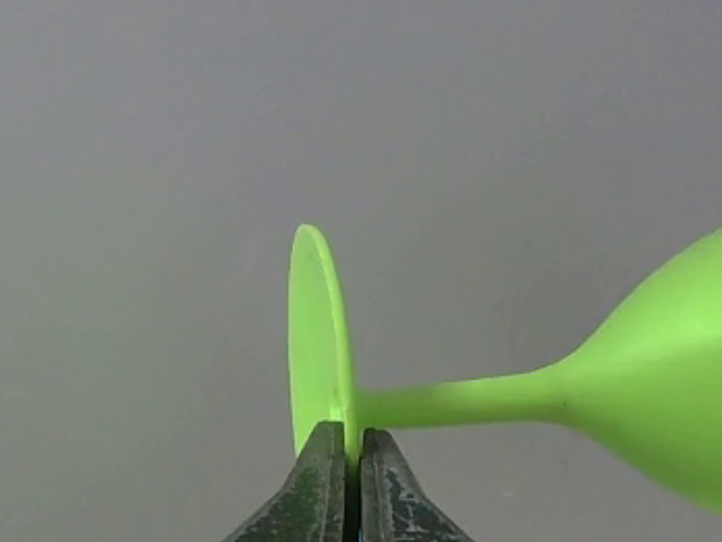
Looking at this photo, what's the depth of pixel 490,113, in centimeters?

Estimated at 29.9 centimeters.

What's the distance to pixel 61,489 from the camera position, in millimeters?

It's roughly 233 millimeters from the lens.

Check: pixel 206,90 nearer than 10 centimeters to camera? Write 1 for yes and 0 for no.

0

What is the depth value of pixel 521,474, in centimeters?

I'd estimate 31.8 centimeters.

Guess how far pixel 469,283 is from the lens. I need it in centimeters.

About 29.8 centimeters from the camera.

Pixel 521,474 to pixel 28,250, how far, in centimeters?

20.2 centimeters

